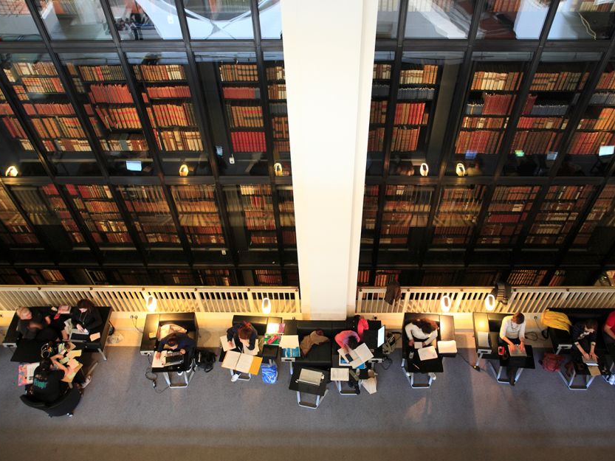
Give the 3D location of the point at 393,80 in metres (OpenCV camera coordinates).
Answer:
(0.85, -1.48, 4.75)

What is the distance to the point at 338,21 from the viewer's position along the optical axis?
3.21 metres

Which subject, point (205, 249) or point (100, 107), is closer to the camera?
point (100, 107)

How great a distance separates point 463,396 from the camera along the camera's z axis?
526cm

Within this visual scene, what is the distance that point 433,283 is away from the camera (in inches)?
273

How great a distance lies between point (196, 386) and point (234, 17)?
153 inches

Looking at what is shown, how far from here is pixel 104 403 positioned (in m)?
5.40

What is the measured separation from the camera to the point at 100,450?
5064 millimetres

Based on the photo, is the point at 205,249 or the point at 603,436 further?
the point at 205,249

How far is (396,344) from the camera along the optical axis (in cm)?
561

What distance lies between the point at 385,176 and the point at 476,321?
1.96 meters

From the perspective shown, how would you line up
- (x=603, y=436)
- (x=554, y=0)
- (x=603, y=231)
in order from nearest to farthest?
(x=554, y=0), (x=603, y=436), (x=603, y=231)

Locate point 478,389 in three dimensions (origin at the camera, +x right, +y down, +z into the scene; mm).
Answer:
(1901, 1768, 5307)

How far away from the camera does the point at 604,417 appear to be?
5026 mm

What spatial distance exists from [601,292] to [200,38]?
516 centimetres

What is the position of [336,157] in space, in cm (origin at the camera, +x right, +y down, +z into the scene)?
(24, -60, 394)

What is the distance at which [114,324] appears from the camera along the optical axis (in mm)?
6020

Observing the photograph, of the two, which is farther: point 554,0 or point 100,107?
point 100,107

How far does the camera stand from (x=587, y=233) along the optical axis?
6216 mm

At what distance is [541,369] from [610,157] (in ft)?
8.33

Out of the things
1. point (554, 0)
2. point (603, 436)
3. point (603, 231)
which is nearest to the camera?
point (554, 0)

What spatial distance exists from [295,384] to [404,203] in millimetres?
2499

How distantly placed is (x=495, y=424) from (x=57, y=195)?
5684 millimetres
